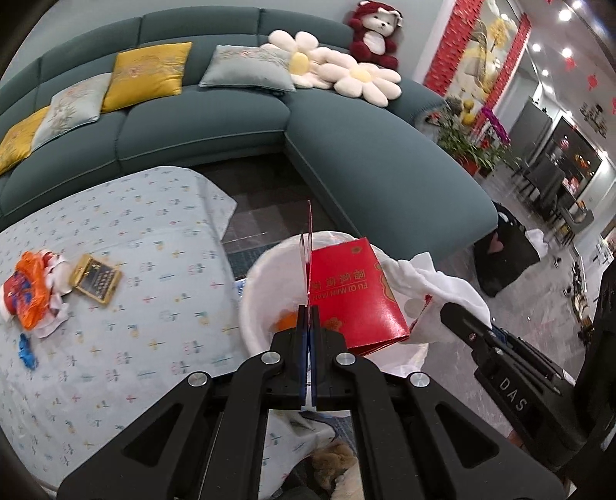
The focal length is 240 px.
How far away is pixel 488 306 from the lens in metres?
0.969

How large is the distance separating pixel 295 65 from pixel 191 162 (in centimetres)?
82.4

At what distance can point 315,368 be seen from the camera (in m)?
0.075

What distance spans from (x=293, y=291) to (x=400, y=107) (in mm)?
1267

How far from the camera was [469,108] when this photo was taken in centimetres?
163.4

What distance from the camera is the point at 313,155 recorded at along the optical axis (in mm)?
731

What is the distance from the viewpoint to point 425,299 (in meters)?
0.159

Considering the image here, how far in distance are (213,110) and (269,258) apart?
734mm

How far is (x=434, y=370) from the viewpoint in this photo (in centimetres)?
71.1

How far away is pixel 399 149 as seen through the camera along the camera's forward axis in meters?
0.756

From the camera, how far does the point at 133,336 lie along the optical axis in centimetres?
21.4

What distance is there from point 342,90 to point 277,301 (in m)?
1.149

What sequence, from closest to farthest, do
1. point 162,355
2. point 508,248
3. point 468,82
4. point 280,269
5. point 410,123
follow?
point 162,355 → point 280,269 → point 508,248 → point 410,123 → point 468,82

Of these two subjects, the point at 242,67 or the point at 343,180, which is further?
the point at 242,67

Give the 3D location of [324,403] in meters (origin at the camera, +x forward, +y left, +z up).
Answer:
(0.064, -0.005, -0.049)

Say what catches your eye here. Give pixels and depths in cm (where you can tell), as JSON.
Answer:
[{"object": "red paper envelope", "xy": [354, 296], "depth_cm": 13.1}, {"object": "small dark box", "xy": [94, 279]}]

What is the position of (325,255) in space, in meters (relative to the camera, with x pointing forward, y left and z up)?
(0.157, -0.011, -0.003)

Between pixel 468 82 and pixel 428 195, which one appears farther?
pixel 468 82
